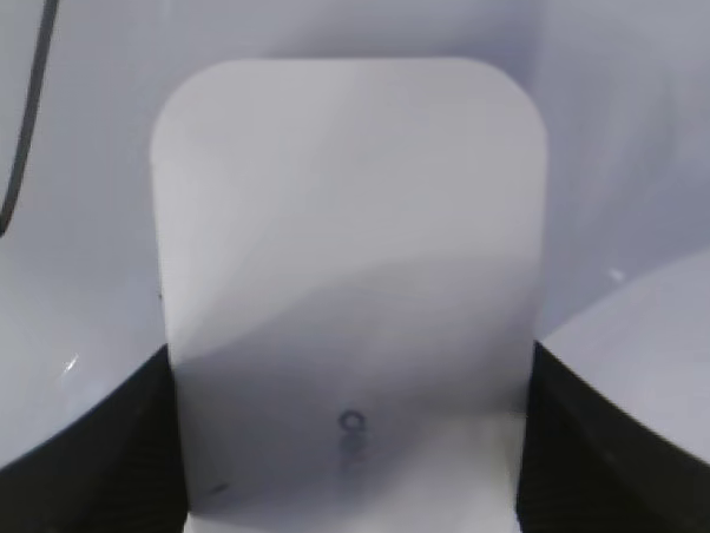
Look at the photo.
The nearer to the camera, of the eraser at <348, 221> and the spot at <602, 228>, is the eraser at <348, 221>.
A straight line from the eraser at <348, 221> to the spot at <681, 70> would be 81 millimeters long.
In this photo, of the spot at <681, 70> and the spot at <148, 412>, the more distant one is the spot at <681, 70>.
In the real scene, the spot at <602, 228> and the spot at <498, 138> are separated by 57 millimeters, point to point.
